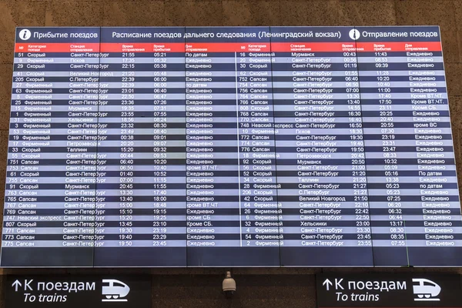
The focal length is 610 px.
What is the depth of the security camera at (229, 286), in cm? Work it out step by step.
Edge pixels: (228, 270), (228, 298)
True span ~ 30.1 cm
Span in pixels = 298 - 270 = 28 px
Distance = focal length * true span / span in pixels = 610 * 30.1 / 28 = 655.8 cm
